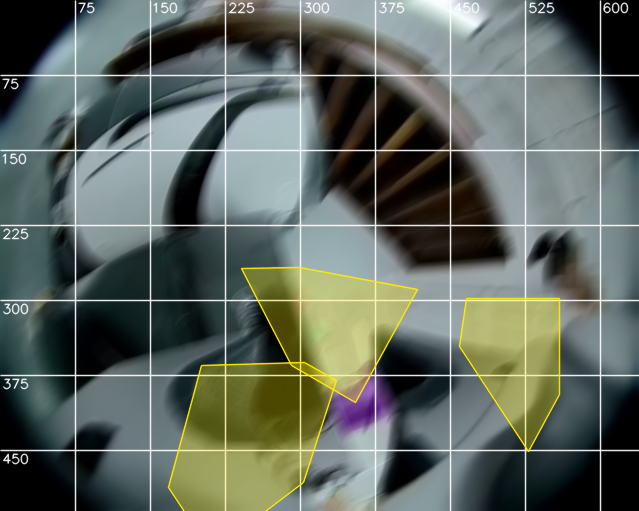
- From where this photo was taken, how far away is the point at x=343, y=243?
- 161.4 cm
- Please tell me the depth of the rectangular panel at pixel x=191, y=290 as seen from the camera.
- 12.4 cm
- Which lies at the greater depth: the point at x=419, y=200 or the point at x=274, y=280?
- the point at x=419, y=200
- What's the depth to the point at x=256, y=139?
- 28.9 cm
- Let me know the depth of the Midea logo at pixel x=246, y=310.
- 13.6 cm
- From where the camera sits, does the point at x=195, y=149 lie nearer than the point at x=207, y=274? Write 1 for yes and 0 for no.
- 0
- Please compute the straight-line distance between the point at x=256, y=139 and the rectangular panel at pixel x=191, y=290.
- 35.4 cm
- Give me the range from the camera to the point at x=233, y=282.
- 13.8 cm
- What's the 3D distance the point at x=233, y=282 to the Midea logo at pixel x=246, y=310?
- 3.1 cm
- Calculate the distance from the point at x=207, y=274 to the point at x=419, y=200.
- 146.4 cm
